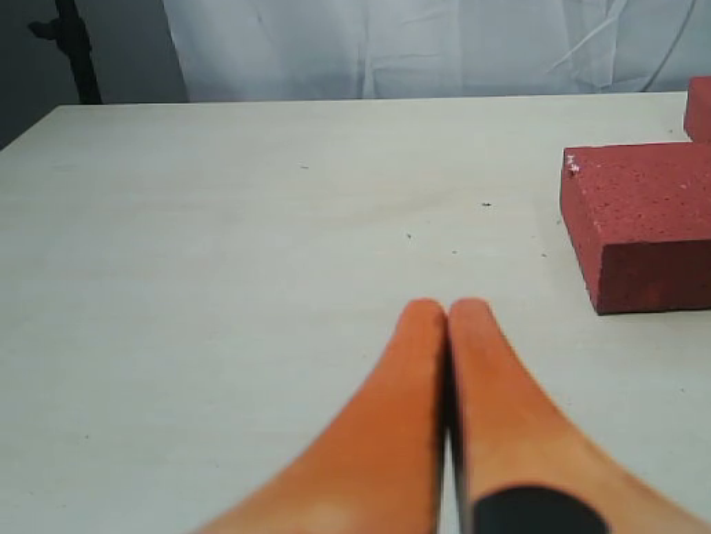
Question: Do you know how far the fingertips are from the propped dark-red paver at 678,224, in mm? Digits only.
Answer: 305

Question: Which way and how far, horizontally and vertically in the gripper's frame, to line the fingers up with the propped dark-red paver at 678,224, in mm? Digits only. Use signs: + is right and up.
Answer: (136, -94)

